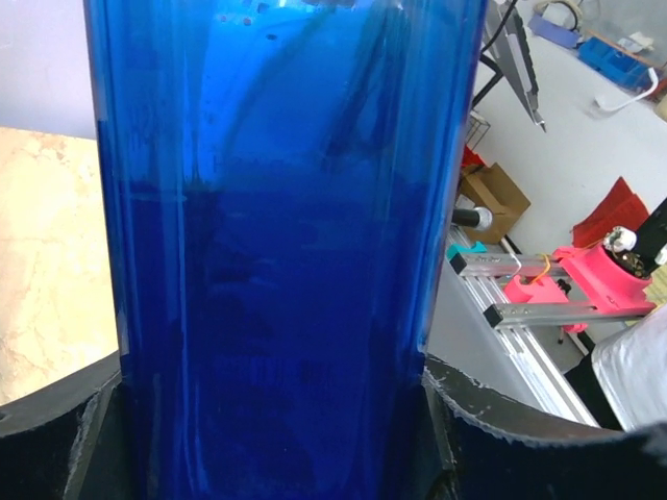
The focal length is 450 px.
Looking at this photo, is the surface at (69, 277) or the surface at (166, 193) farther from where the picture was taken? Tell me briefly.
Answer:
It's the surface at (69, 277).
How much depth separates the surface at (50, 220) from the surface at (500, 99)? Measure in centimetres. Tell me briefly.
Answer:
It's 220.9 cm farther away.
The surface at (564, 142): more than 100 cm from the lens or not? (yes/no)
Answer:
yes
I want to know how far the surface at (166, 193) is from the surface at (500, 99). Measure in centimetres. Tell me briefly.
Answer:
It comes to 298.0 cm.
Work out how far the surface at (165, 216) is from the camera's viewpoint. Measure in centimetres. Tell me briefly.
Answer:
The camera is 7.5 cm from the surface at (165, 216).
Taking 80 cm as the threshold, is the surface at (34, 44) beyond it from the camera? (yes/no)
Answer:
no
